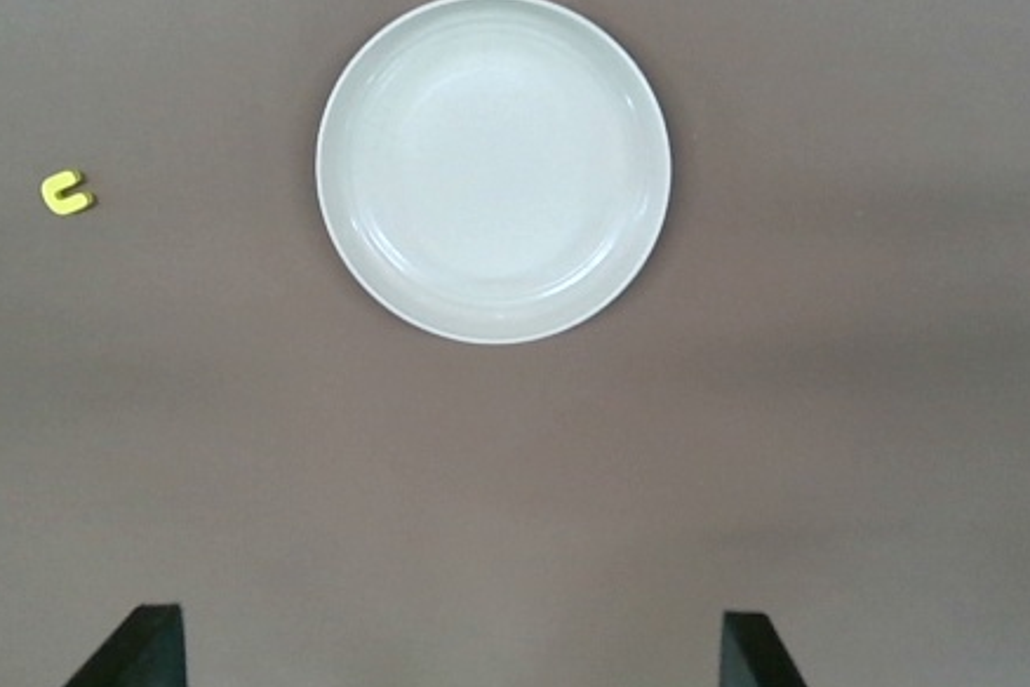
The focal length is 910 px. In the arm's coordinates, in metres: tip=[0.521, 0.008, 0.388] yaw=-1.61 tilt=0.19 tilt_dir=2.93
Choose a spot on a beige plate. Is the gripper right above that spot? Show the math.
Beige plate: at (495, 170)
Spot straight below the gripper: (516, 204)
Error right in the image ~ -0.013 m
Error up in the image ~ 0.021 m
Image right, in the arm's axes = (cos(yaw), sin(yaw)) = (cos(-1.61), sin(-1.61)) = (-0.039, -0.999)
Image up, in the arm's axes = (-sin(yaw), cos(yaw)) = (0.999, -0.039)
Move = error right * image right + error up * image up = -0.013 * (-0.039, -0.999) + 0.021 * (0.999, -0.039) = (0.021, 0.012) m
Target = tip + move = (0.521, 0.008) + (0.021, 0.012) = (0.542, 0.020) m
Length of the move = sqrt(0.021**2 + 0.012**2) = 0.024 m
Lined up (within 0.02 m)? 0.024 >= 0.02, so no
